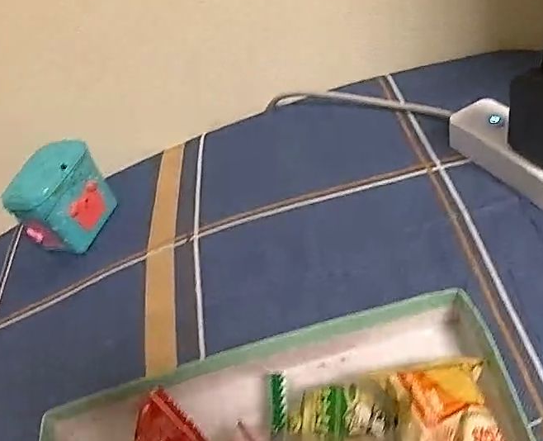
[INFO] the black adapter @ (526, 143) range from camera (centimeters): 32
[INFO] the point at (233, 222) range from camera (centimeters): 41
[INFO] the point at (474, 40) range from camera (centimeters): 50
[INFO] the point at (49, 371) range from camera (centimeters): 38
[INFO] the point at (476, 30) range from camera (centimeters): 49
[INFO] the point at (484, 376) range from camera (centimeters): 24
